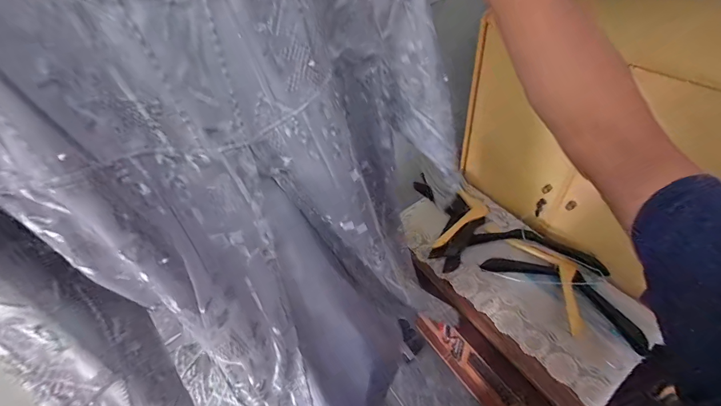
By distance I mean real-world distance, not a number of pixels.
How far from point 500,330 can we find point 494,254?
0.221 metres

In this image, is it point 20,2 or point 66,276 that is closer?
point 20,2

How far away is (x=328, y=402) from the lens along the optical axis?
0.494 meters

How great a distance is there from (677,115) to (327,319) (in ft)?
2.692

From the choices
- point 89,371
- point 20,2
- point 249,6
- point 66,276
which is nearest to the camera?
point 20,2

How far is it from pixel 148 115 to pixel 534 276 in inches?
38.40

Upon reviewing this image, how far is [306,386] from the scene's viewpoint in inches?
18.34

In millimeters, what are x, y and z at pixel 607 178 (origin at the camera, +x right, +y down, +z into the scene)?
(229, -23, 302)

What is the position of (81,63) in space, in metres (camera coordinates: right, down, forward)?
(-0.193, -0.096, 0.225)

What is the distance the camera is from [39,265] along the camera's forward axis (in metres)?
0.294

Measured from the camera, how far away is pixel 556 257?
0.931 m

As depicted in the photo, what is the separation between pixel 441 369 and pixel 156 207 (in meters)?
1.349

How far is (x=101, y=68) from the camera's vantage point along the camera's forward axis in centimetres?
23.0

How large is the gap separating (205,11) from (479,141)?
1.210m

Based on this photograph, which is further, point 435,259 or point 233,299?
point 435,259

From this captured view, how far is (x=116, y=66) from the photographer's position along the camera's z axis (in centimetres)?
23.2

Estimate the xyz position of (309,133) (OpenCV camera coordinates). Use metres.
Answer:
(-0.054, -0.073, 0.342)

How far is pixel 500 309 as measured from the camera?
89.9 centimetres

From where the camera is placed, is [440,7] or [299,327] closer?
[299,327]

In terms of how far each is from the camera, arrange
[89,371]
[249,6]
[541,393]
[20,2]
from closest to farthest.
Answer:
[20,2], [249,6], [89,371], [541,393]

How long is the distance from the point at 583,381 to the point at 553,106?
30.24 inches

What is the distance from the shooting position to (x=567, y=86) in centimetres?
28.8

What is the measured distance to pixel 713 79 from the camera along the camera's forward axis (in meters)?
0.541
